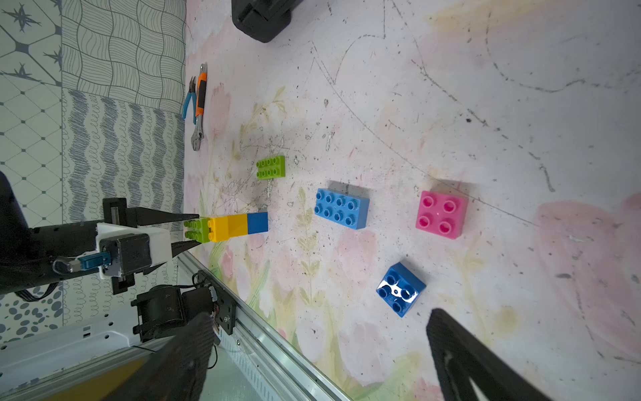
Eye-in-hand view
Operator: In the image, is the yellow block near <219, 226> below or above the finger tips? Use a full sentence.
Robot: The yellow block near <219, 226> appears above the finger tips in the image.
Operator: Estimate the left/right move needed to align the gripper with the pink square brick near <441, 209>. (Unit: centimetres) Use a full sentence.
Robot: The TCP must translate sideways to align with the pink square brick near <441, 209>, by 10.0 centimetres to the right.
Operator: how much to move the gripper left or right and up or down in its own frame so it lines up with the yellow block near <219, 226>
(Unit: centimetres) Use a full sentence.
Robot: In the gripper's own frame, pointing the fingers straight at the yellow block near <219, 226> calls for a shift of 14.0 centimetres to the left and 8.7 centimetres down.
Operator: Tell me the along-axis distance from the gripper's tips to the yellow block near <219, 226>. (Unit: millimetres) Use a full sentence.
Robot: Counting only the direction the gripper points, the yellow block near <219, 226> is ahead of the jaw tips by 199 millimetres.
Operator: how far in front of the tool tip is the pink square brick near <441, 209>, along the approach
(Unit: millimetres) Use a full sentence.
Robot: The gripper's remaining advance to be level with the pink square brick near <441, 209> is 97 millimetres.
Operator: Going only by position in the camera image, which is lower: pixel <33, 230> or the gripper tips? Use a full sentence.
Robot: The gripper tips are lower in the camera image.
